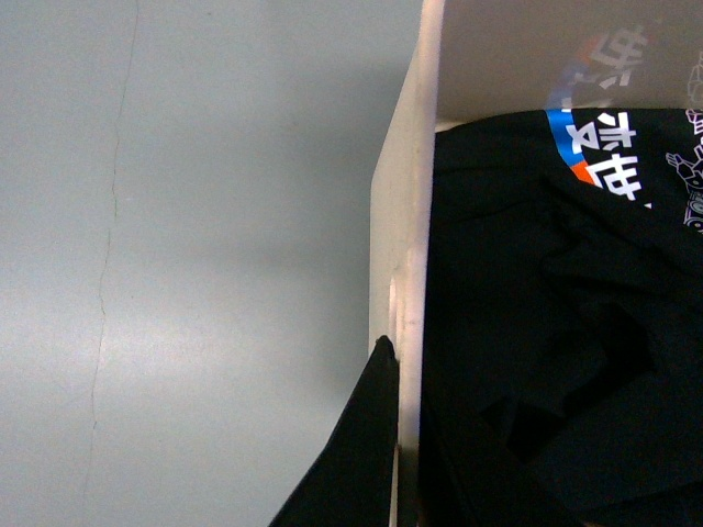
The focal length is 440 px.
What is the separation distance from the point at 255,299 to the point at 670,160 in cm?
29.1

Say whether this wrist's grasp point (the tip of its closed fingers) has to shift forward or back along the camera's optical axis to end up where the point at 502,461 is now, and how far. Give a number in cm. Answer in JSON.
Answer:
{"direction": "back", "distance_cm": 3.8}

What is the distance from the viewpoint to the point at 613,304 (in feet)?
0.832

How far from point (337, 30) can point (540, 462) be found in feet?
1.146

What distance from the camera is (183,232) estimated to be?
0.343 meters

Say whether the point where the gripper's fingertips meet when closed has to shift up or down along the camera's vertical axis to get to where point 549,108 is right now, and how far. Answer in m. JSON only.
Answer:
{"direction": "up", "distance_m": 0.115}

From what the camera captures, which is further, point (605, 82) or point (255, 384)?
point (255, 384)

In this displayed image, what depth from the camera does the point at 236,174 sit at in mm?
348

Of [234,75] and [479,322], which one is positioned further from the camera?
[234,75]

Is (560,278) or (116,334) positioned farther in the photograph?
(116,334)

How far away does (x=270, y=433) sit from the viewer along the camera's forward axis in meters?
0.333

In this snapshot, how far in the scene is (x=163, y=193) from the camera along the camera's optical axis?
34.6 centimetres

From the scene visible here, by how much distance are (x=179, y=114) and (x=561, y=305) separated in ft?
1.037

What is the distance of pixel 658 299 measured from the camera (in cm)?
25.4

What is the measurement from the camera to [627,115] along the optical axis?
0.261 metres

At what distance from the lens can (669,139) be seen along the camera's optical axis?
0.260 meters

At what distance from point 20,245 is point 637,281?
1.432 ft

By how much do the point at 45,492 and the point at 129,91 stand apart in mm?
315

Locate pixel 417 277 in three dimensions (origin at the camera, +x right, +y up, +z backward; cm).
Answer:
(1.1, -0.1, -7.6)

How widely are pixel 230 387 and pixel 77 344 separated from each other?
122 millimetres

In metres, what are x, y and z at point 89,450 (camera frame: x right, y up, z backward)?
(-0.197, -0.136, -0.327)

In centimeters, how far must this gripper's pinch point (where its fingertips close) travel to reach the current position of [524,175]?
20.6

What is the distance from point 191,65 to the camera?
35.6cm

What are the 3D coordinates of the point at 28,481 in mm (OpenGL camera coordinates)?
(-240, -158, -324)

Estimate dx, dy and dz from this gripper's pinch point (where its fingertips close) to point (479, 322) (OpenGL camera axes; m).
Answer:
(0.066, -0.013, -0.158)
